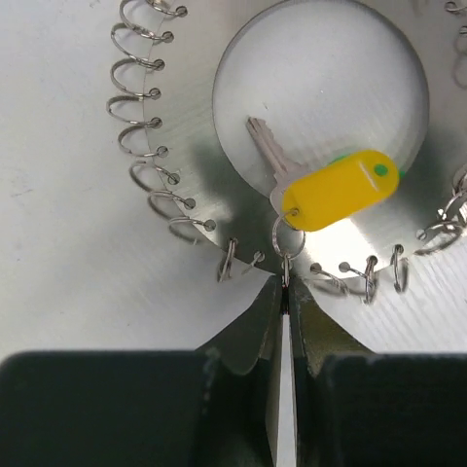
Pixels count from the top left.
If the silver key at pixel 286,169 were moved to the other side of the yellow key at pixel 364,179, which way would it travel in the picture, left or right? Right.
If x increases rightward in the image, is the image x of the yellow key at pixel 364,179 minus the image x of the silver key at pixel 286,169 positive or negative? Positive.
